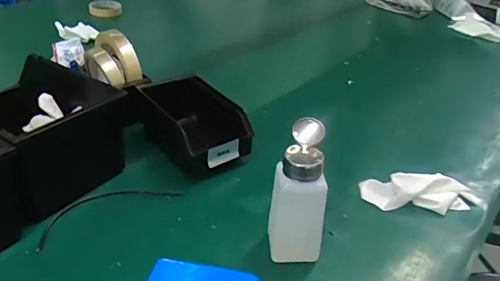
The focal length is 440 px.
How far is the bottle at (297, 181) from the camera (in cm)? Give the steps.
Opposite edges: (308, 116), (291, 263)
Actual size ≈ 15.6 cm
Apparent size = √((308 − 291)² + (263 − 116)²) = 148 px
Distance = focal length × actual size / apparent size = 440 × 15.6 / 148 = 46.4 cm
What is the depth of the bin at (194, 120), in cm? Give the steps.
Opposite edges: (154, 83), (203, 177)
Actual size ≈ 15.2 cm
Apparent size = √((203 − 154)² + (177 − 83)²) = 106 px
Distance = focal length × actual size / apparent size = 440 × 15.2 / 106 = 63.1 cm
